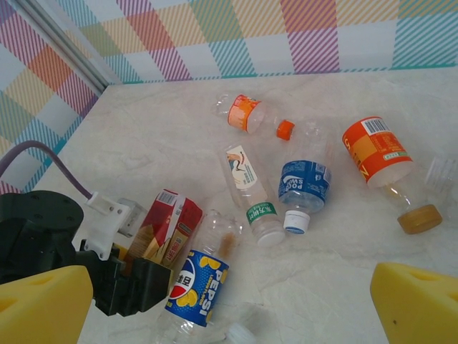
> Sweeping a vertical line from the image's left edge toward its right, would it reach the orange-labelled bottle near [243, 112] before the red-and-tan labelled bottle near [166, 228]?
no
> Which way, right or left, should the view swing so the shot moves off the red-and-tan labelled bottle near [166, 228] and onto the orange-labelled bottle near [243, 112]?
right
